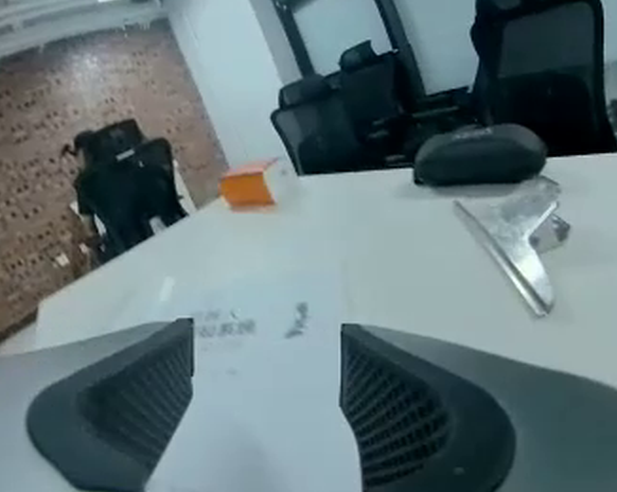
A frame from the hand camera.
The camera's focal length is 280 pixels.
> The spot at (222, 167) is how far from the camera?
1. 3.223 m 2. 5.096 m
1. 3.223 m
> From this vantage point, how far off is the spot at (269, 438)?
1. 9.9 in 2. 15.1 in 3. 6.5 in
3. 6.5 in
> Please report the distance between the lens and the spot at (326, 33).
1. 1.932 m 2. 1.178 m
1. 1.932 m
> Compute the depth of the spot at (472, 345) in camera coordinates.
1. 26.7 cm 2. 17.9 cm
2. 17.9 cm
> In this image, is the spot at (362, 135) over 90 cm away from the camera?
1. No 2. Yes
2. Yes
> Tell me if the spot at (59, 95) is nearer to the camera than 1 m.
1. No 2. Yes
1. No
